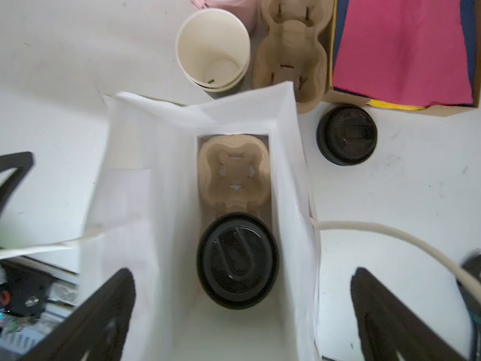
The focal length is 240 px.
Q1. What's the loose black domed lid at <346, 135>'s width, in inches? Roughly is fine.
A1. Something like 3 in.

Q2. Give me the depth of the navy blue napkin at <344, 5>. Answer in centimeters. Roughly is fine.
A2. Around 36 cm.

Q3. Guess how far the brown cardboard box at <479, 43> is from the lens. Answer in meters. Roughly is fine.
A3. That's 0.34 m.

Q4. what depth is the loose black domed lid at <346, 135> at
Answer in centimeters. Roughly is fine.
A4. The depth is 37 cm.

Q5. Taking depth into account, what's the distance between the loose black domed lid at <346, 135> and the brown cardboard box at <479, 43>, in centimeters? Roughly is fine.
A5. About 22 cm.

